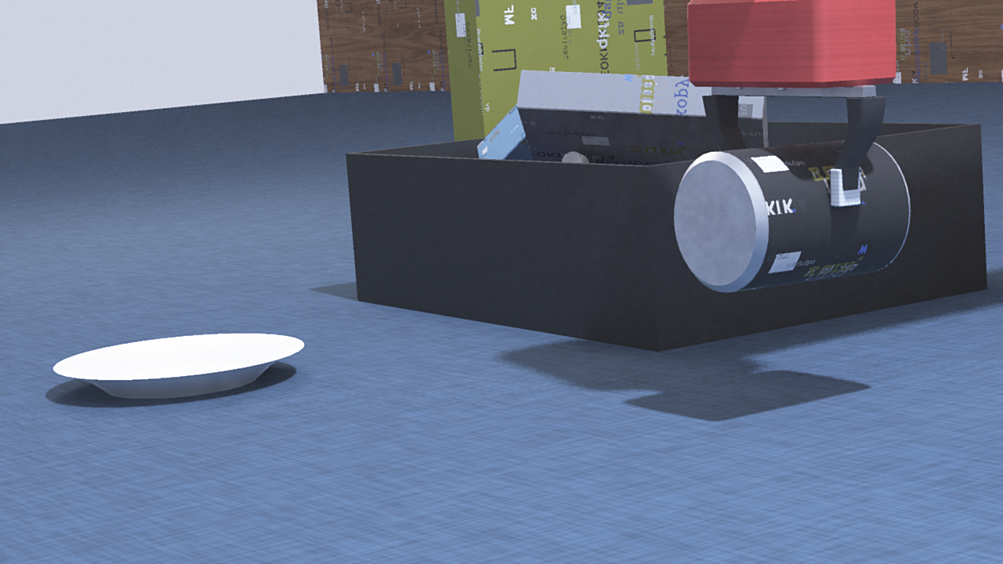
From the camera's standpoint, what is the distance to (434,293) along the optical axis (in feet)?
5.03

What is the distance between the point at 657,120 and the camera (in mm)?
1462

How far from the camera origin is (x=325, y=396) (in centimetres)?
123.1

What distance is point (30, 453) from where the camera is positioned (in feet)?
3.70

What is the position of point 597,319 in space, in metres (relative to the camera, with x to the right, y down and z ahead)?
(0.064, 0.026, 1.356)

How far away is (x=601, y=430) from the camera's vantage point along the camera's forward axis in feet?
3.54

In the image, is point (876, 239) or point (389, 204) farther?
point (389, 204)

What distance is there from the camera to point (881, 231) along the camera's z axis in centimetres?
107.4

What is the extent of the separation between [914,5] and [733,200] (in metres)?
3.46

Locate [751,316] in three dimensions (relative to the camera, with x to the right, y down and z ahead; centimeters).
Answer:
(16.6, 2.3, 134.3)

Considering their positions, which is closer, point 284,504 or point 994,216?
point 284,504

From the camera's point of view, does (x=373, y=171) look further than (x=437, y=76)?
No

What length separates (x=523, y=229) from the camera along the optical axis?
1.42 metres

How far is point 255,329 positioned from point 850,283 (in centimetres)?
44.8

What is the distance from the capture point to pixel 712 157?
3.451 feet

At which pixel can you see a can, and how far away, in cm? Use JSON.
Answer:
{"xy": [787, 216], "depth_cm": 103.4}

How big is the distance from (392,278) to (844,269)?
57.1cm

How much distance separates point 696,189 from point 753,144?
430 millimetres
